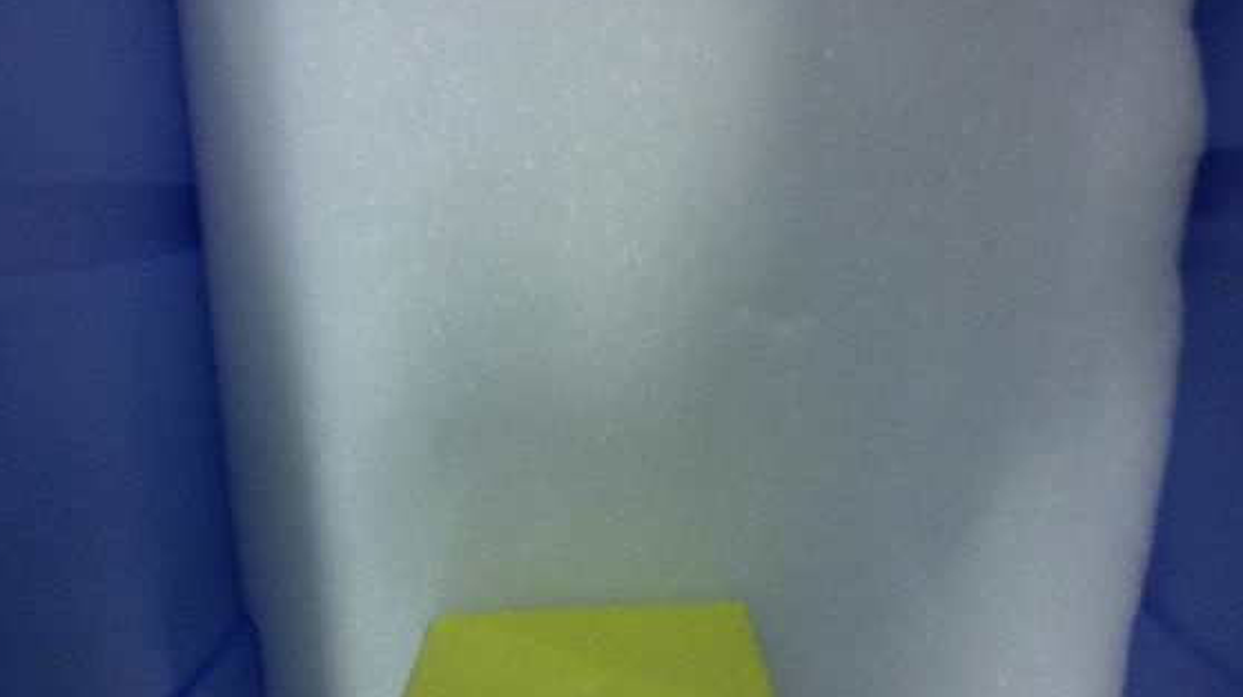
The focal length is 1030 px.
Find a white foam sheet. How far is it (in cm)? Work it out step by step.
Pixel: (716, 275)
Edge pixels: (230, 453), (1161, 453)
Size in the image = 1161 - 230 = 931 px
Actual size ≈ 16.7 cm
Depth = focal length · actual size / size in the image = 1030 · 16.7 / 931 = 18.5 cm
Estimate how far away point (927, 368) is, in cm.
17.9
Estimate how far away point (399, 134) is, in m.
0.175
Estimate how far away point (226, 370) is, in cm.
18.8
